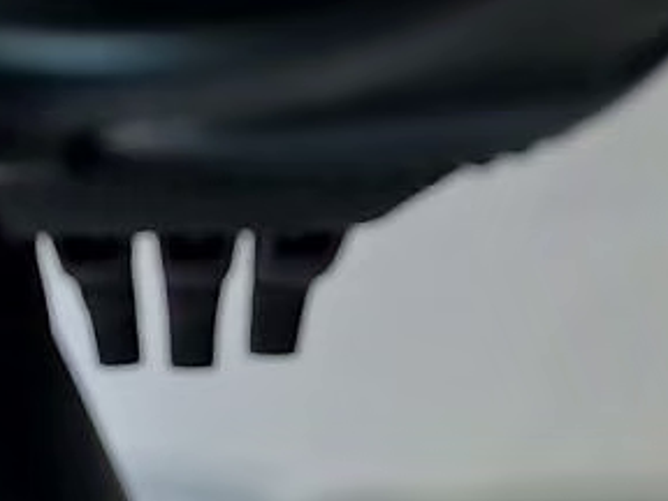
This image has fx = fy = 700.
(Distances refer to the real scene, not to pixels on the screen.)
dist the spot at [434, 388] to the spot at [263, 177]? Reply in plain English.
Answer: Straight-line distance, the spot at [434, 388] to the spot at [263, 177]: 0.476 metres.
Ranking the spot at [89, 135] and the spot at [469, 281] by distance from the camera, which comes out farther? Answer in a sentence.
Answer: From the camera's viewpoint, the farther of the spot at [89, 135] and the spot at [469, 281] is the spot at [469, 281].
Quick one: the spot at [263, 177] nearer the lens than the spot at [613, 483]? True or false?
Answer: true
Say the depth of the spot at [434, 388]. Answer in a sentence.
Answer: The depth of the spot at [434, 388] is 0.522 metres.
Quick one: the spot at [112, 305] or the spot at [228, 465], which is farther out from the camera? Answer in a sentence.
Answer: Of the spot at [228, 465] and the spot at [112, 305], the one farther from the camera is the spot at [228, 465].
